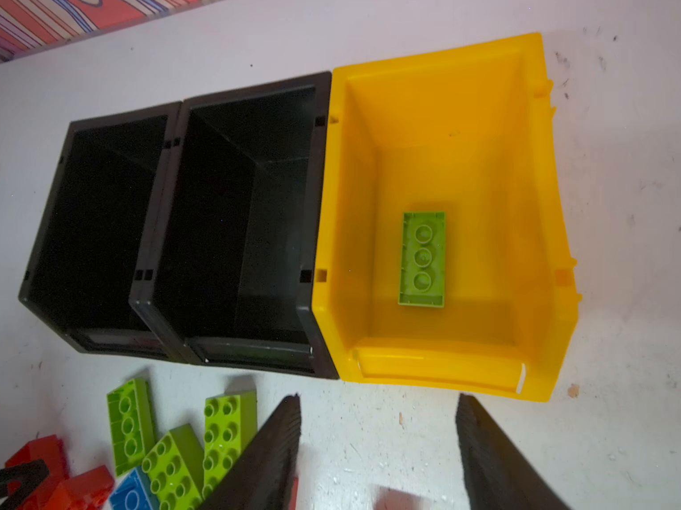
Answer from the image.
Question: From the camera's view, which of right or left makes the statement 'the green brick near [129, 411] lies to the ___ of the green lego near [422, 258]' untrue?
Answer: right

Question: Suppose the picture is drawn on a screen starting at its top row. Which shows up first, the green brick near [129, 411] or the green lego near [422, 258]?
Answer: the green lego

Question: Gripper yanks the green brick near [129, 411] sideways, camera view: which way does it go, right or left?
Answer: right

Question: Suppose a sheet of paper hides the photo's right half. Would most of the black container near [221, 291] be hidden?
Answer: no

